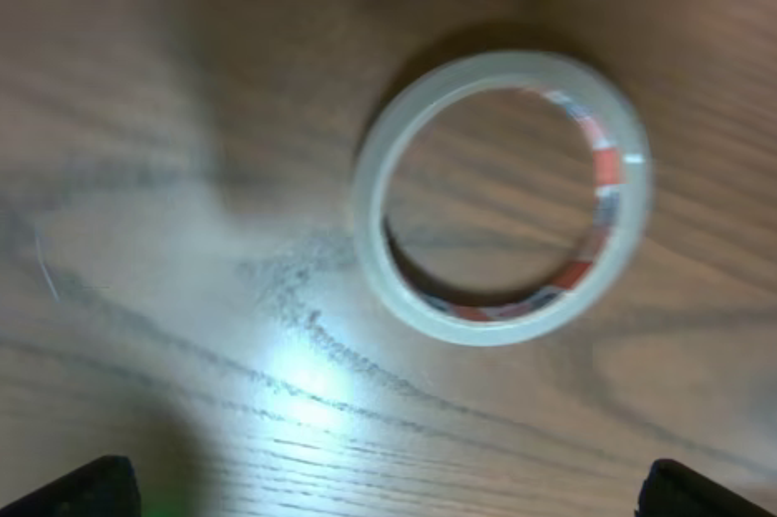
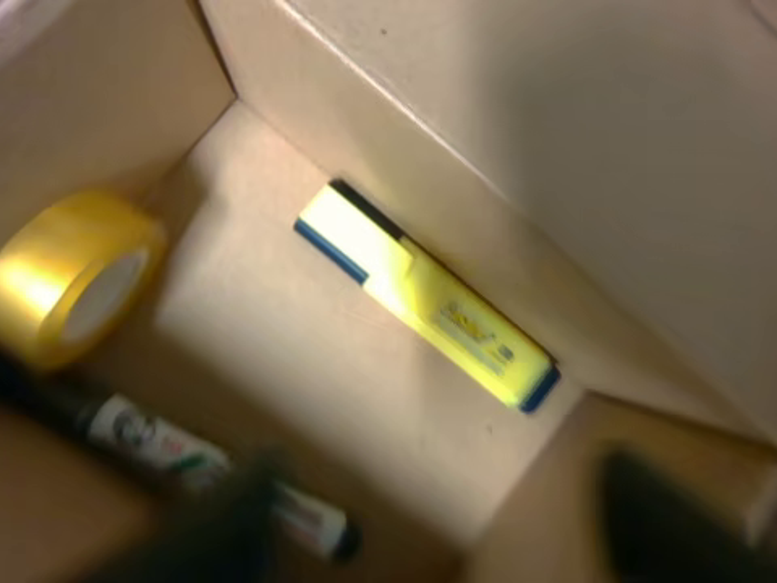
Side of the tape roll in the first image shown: right.
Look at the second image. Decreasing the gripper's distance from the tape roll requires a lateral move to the left.
